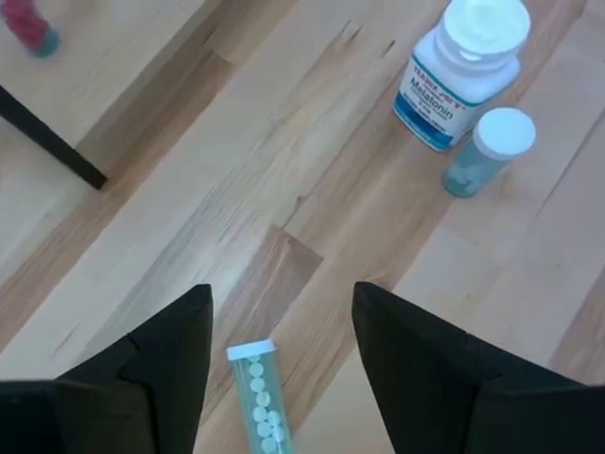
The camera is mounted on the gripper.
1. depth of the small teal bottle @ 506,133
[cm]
Around 19.9 cm
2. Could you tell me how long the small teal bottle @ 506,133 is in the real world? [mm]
Around 61 mm
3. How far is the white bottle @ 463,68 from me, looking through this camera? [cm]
Around 20.0 cm
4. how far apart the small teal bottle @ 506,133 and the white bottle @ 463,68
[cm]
Around 3.8 cm
